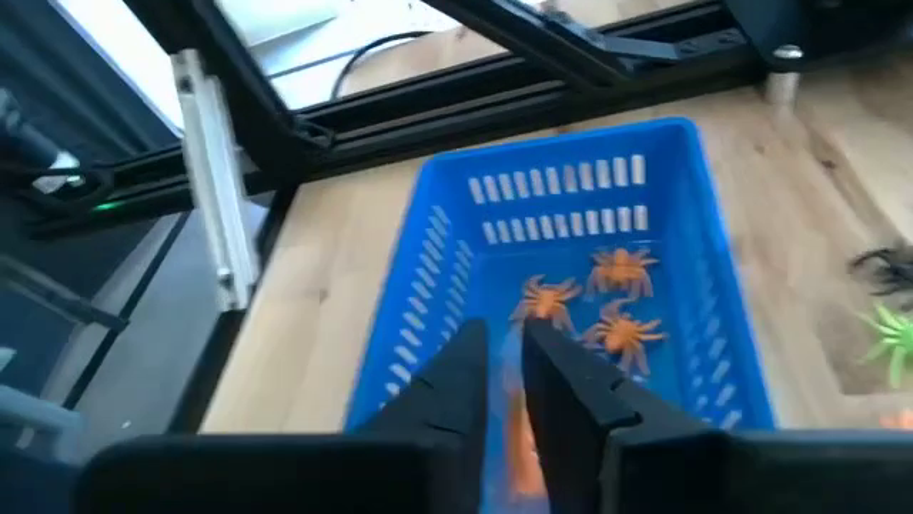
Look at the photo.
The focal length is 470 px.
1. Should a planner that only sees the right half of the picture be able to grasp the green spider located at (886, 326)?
Yes
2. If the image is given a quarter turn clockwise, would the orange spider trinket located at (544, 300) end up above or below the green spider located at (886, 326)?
Above
